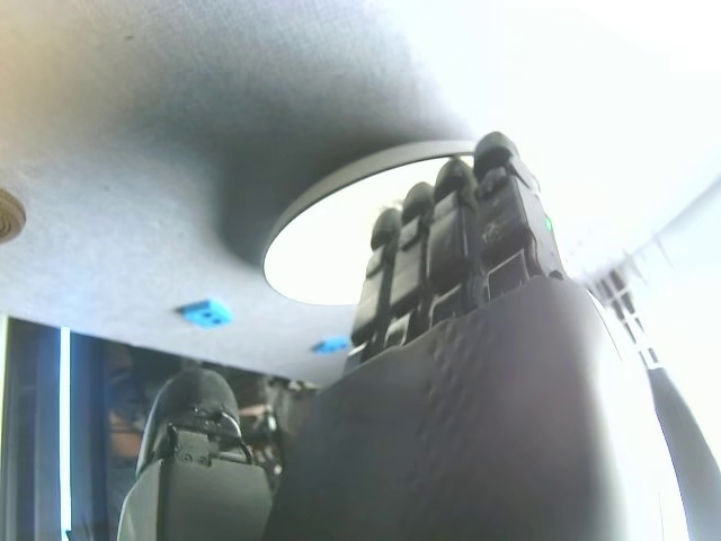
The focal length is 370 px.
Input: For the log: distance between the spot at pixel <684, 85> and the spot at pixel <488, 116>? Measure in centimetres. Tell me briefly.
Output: 13.8 centimetres or so.
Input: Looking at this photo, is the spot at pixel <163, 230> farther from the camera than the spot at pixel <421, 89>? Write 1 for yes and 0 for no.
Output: 1
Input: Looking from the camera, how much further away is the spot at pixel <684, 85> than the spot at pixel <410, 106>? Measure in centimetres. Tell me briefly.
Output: About 4.9 centimetres.
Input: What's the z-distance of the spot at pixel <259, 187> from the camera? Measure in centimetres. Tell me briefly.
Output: Depth: 19.8 centimetres.
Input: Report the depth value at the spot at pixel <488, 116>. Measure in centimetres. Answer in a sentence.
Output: I'd estimate 19.8 centimetres.
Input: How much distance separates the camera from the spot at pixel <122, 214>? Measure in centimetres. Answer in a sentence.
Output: The spot at pixel <122, 214> sits about 18.6 centimetres away.
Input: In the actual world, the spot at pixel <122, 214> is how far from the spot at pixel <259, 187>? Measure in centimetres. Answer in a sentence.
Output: I'd say 6.9 centimetres.
